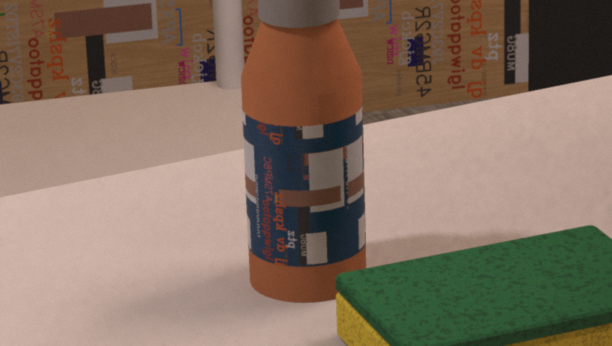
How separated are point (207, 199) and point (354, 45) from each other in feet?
8.426

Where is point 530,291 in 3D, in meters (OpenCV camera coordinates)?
(0.080, 0.042, 0.878)

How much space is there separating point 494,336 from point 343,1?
2.726 meters

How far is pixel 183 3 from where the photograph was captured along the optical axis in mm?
3504

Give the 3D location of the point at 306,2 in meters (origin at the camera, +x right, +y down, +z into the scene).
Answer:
(0.000, -0.062, 0.896)

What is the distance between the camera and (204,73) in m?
3.550

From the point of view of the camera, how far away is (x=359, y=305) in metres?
0.875

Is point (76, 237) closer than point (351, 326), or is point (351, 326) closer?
point (351, 326)

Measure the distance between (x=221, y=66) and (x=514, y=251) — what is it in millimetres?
1519

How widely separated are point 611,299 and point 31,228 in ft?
0.848

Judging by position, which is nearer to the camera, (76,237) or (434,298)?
(434,298)

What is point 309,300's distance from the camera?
93.3 cm

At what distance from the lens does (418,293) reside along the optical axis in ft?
2.883

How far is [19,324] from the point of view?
0.924 metres

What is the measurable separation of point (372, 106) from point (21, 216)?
2.622m

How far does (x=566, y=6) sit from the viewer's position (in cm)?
232.6

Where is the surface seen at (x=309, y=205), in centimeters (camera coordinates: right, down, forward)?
(0.1, 1.2, 91.8)

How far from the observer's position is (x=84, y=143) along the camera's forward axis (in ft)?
7.553

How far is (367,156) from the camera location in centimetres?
106.7

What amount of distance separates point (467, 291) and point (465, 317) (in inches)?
0.83
